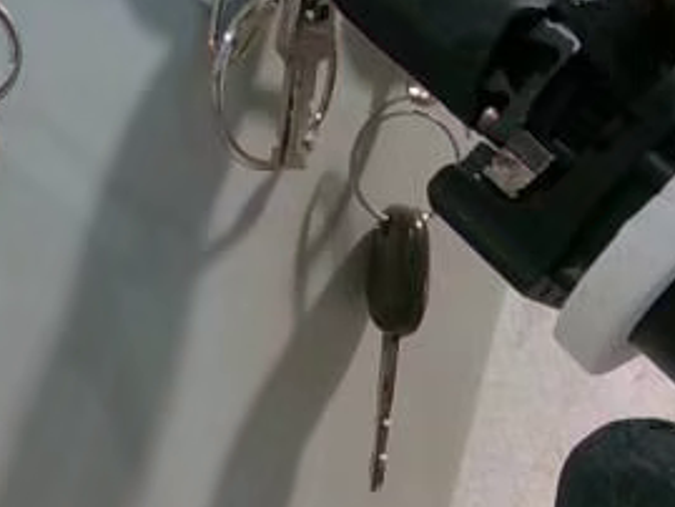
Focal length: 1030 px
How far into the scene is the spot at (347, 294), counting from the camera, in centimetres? ~28.7cm
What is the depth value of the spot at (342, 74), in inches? ~10.5in
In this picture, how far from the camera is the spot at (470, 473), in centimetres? ~34.9cm
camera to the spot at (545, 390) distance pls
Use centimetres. ~36.3cm
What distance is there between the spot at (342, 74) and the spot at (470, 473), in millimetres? ~151mm
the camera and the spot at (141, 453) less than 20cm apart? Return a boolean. false
